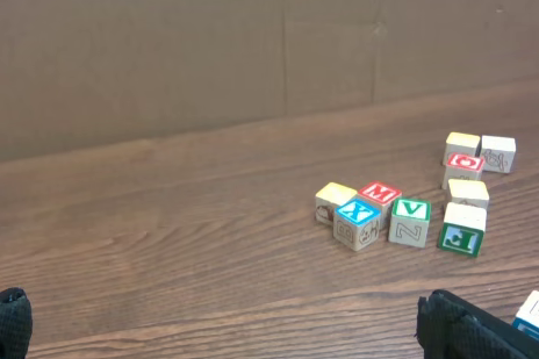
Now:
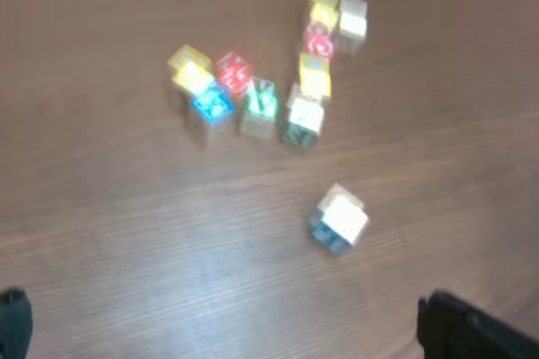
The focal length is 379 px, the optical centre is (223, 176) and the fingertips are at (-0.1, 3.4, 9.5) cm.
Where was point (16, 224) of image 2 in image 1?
[173, 318]
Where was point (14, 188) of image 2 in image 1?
[173, 288]
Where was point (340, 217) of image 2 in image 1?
out of view
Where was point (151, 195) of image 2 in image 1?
[300, 298]
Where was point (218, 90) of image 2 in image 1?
[362, 200]
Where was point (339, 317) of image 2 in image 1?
out of view
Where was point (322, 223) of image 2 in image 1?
[530, 331]
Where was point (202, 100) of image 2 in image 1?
[346, 208]
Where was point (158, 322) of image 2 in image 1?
out of view
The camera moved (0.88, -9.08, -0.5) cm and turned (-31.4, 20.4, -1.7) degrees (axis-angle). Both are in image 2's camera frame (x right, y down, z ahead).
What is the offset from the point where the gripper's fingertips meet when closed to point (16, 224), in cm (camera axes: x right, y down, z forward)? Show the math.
In image 1: (173, 318)
Lens distortion: small
Without the rotation = (173, 318) rotated by (31.4, -20.4, 1.7) degrees = (24, 101)
Disparity in y = 101 - 224 = -123 px
Pixels from centre = 101 - 176 = -75 px
Depth = (focal length · move down - pixels from centre · move ahead) / disparity = (379 · (-9.08) - (-75) · (-0.5)) / (-123) = (-3441.32 - 37.5) / (-123) = -3478.82 / (-123) = 28.3 cm
Right of the camera ≈ -15.6 cm
Down from the camera ≈ 3.7 cm
From the fingertips = (right, down, depth) - fingertips = (-15.6, 3.7, 28.3) - (-0.1, 3.4, 9.5) = (-15.5, 0.3, 18.8) cm
Between the fingers? no
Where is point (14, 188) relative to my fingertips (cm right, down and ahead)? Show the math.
In image 1: (173, 288)
Lens distortion: small
Without the rotation = (173, 288) rotated by (31.4, -20.4, 1.7) degrees = (19, 69)
Disparity in y = 69 - 188 = -119 px
Pixels from centre = 69 - 176 = -107 px
Depth = (focal length · move down - pixels from centre · move ahead) / disparity = (379 · (-9.08) - (-107) · (-0.5)) / (-119) = (-3441.32 - 53.5) / (-119) = -3494.82 / (-119) = 29.4 cm
Right of the camera ≈ -16.4 cm
Down from the camera ≈ 1.0 cm
From the fingertips = (right, down, depth) - fingertips = (-16.4, 1.0, 29.4) - (-0.1, 3.4, 9.5) = (-16.3, -2.4, 19.9) cm
Between the fingers? no
